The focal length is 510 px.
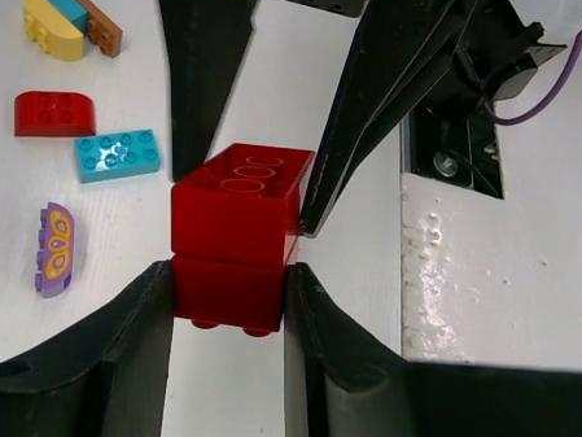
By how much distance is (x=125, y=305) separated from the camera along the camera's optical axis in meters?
0.105

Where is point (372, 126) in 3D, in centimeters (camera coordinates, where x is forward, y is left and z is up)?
(15.1, -2.4, 2.7)

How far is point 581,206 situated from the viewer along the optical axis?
614mm

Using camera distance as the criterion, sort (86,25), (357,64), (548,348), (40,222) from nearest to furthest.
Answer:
(357,64) → (40,222) → (86,25) → (548,348)

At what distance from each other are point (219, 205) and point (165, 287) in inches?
1.00

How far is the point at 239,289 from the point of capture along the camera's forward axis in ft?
0.451

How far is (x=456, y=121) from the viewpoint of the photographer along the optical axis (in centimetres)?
56.3

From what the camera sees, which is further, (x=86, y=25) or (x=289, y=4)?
(x=289, y=4)

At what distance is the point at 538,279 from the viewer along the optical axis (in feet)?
1.789

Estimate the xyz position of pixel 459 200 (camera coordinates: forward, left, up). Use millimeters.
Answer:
(542, -173, 19)

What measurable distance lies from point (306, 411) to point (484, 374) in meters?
0.047

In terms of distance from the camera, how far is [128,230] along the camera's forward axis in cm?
39.0

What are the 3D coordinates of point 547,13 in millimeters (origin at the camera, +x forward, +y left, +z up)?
(427, -206, 165)

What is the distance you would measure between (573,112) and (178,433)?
615 mm

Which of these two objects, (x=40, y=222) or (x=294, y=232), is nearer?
(x=294, y=232)

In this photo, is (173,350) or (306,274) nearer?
(306,274)

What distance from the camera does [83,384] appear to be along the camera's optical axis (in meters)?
0.065

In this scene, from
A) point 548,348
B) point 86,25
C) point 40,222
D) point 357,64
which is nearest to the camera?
point 357,64

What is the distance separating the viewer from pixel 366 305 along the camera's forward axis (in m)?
0.452

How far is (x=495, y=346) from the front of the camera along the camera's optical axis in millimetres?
493

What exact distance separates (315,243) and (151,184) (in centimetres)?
15.2

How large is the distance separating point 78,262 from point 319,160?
28.0 cm

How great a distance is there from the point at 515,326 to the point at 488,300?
3.7cm
